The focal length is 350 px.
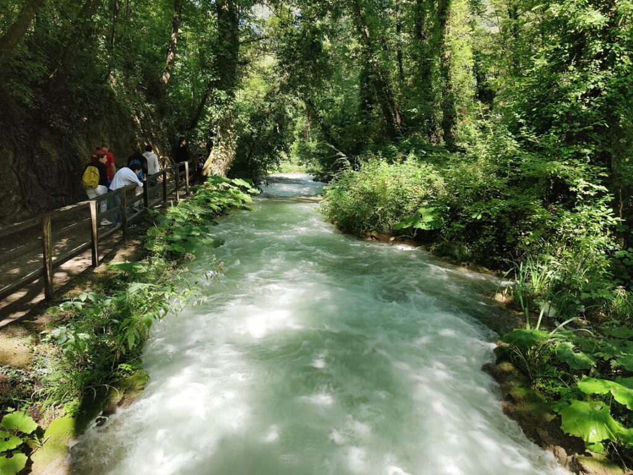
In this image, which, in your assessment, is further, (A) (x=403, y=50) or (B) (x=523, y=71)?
(A) (x=403, y=50)

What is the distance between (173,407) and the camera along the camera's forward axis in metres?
3.89

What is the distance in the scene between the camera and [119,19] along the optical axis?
1102cm

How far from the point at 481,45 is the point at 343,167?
12900mm

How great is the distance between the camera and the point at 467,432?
146 inches

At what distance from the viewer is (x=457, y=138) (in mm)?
16828

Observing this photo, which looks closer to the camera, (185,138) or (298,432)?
(298,432)

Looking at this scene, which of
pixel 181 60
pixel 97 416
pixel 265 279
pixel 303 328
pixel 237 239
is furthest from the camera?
pixel 181 60

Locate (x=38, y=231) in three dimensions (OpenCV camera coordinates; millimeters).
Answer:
(-6858, -160, 8625)

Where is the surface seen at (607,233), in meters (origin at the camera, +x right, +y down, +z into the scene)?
(5.33, -0.07, 6.39)

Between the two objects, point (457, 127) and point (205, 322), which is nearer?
point (205, 322)

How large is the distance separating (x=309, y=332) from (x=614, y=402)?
368 centimetres

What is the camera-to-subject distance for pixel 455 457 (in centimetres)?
342

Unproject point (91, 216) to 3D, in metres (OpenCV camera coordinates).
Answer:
(-3.95, -0.37, 6.14)

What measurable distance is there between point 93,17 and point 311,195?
13.3 meters

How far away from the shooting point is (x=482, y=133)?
9289 millimetres

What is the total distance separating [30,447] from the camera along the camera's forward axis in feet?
10.3

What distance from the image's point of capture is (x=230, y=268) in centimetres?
790

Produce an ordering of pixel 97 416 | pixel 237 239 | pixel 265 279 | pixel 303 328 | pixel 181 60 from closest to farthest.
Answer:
pixel 97 416 → pixel 303 328 → pixel 265 279 → pixel 237 239 → pixel 181 60

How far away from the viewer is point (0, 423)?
10.2 feet

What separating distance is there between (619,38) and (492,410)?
7284 mm

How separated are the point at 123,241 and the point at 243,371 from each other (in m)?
4.95

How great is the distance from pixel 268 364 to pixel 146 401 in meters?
1.48
